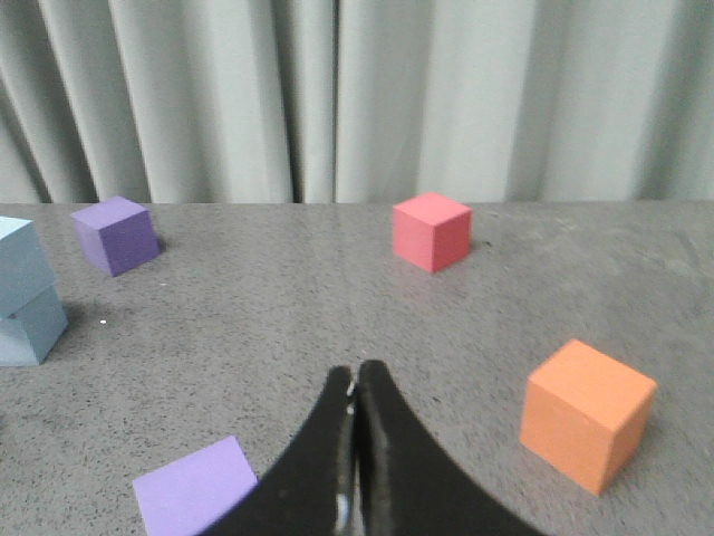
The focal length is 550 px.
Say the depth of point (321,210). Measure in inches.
28.9 in
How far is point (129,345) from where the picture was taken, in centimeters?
50.6 cm
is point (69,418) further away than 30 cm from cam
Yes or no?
yes
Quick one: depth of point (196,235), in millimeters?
683 mm
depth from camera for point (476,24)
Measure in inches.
25.8 in
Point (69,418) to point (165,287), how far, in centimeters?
18.0 cm
